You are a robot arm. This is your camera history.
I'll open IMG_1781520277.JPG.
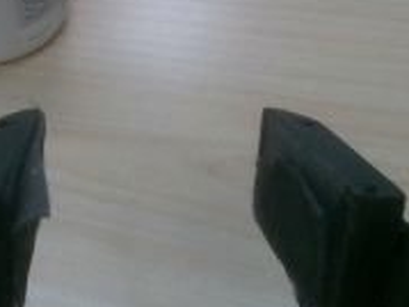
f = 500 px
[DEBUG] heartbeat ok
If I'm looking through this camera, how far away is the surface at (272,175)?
0.096 meters from the camera.
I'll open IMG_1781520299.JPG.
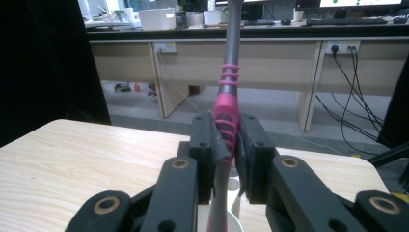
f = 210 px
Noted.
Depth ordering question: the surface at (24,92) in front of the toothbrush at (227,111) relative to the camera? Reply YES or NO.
NO
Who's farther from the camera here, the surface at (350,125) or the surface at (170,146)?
The surface at (350,125) is the farther one.
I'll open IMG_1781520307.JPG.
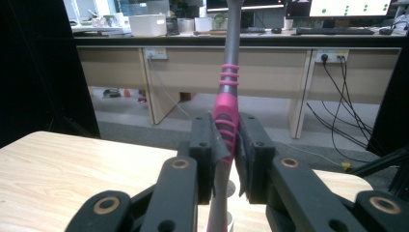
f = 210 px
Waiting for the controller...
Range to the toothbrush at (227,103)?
0.099 meters, roughly.
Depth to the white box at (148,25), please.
The white box at (148,25) sits about 1.454 meters away.
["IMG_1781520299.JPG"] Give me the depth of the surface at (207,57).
The depth is 1.577 meters.
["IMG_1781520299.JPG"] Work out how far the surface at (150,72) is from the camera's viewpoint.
1.725 meters or so.
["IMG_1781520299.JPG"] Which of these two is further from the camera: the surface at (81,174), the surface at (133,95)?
The farther one is the surface at (133,95).
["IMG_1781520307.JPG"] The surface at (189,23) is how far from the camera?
Estimated at 1.687 meters.
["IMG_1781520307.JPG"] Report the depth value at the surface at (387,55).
Close to 1.173 meters.
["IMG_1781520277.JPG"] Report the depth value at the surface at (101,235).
Approximately 0.152 meters.
